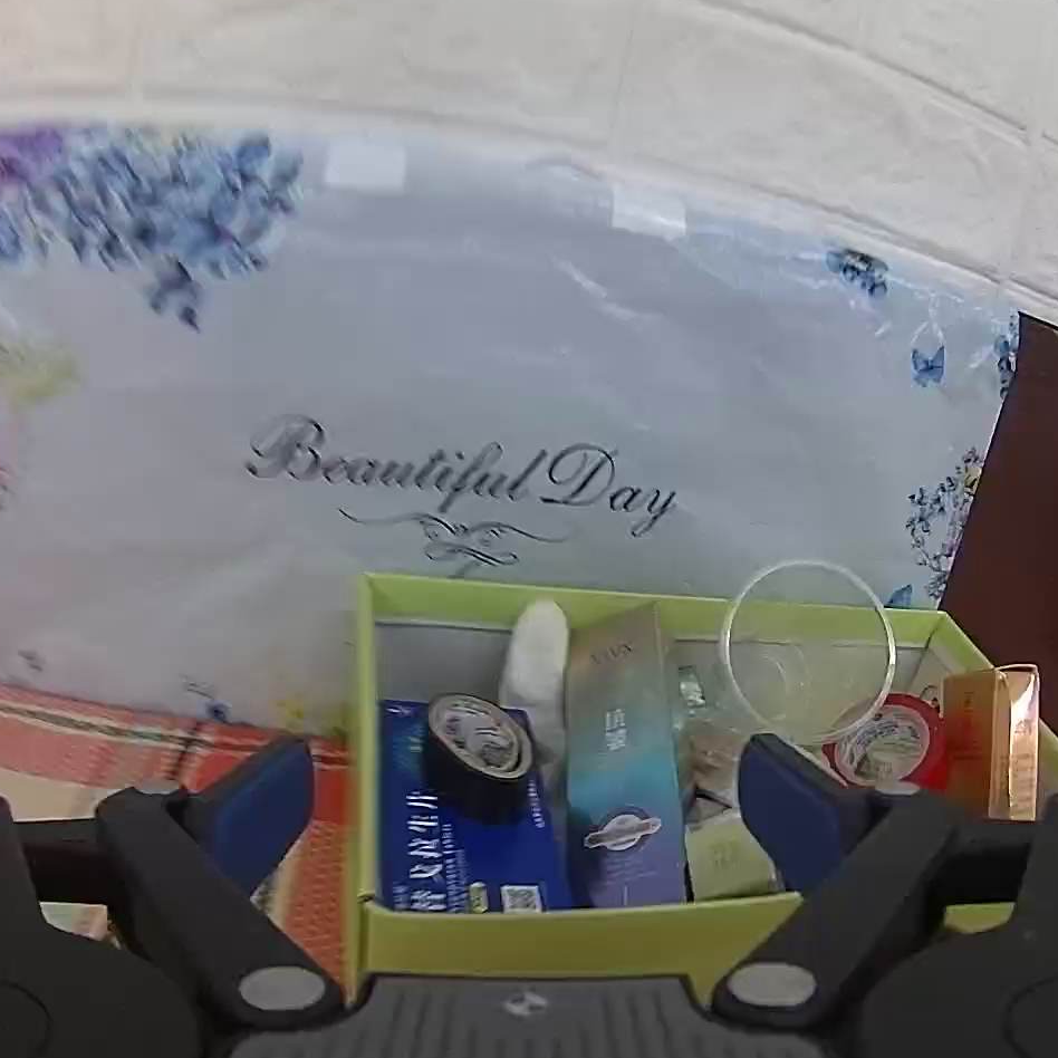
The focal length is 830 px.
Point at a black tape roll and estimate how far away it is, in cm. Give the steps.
Position in the image: (478, 741)
Opposite edges: (423, 753), (532, 762)
Size in pixels = √((532 - 423)² + (762 - 753)²) = 109 px
Actual size ≈ 3.4 cm
Distance from the camera = focal length · actual size / size in pixels = 830 · 3.4 / 109 = 25.9 cm
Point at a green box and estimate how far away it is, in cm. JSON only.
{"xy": [537, 940], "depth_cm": 19.3}
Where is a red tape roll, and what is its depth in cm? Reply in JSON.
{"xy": [888, 752], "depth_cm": 26.7}
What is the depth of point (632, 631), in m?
0.323
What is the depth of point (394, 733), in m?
0.274
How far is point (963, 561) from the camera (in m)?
0.373
